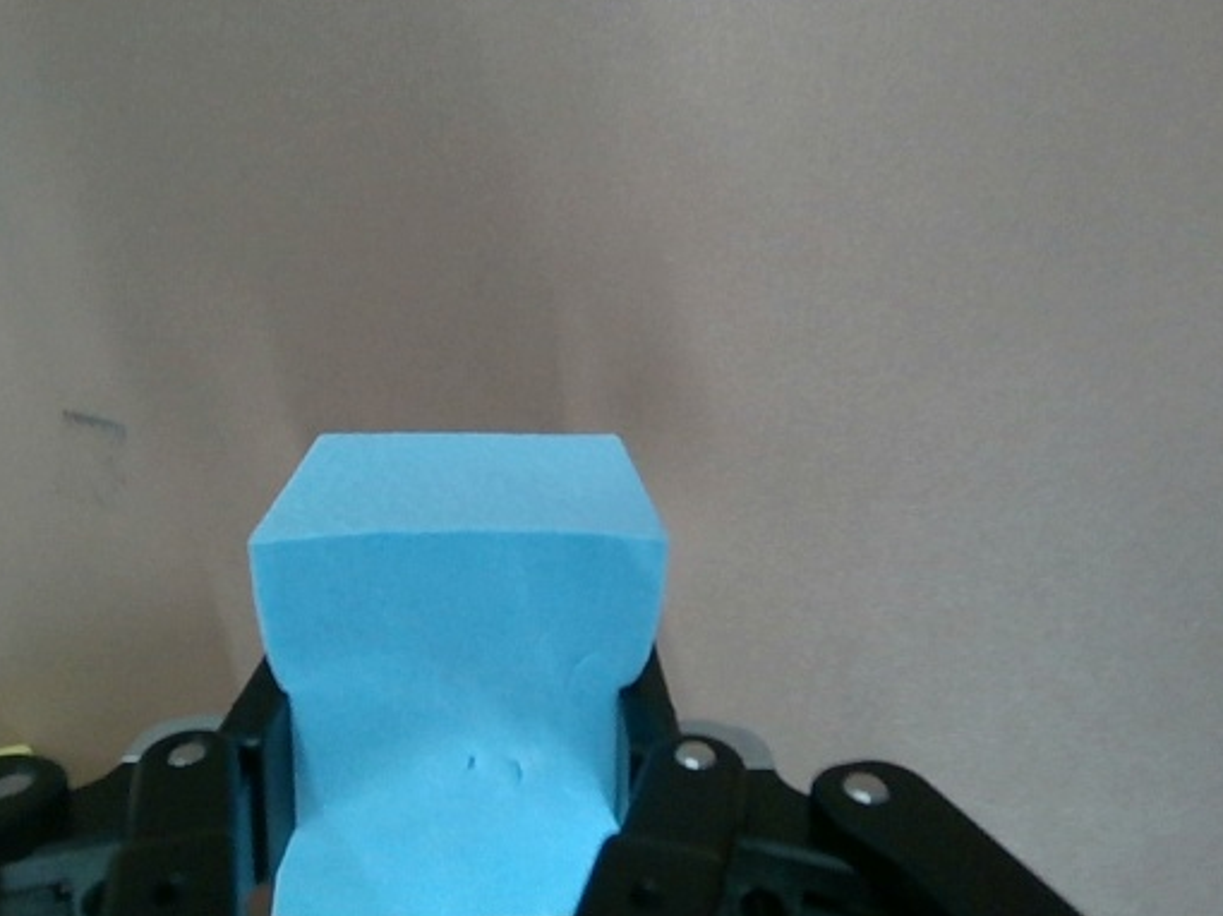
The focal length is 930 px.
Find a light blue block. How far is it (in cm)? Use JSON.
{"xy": [459, 588], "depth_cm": 12.8}
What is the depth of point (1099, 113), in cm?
20.5
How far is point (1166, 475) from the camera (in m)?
0.207
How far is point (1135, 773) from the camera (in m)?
0.212
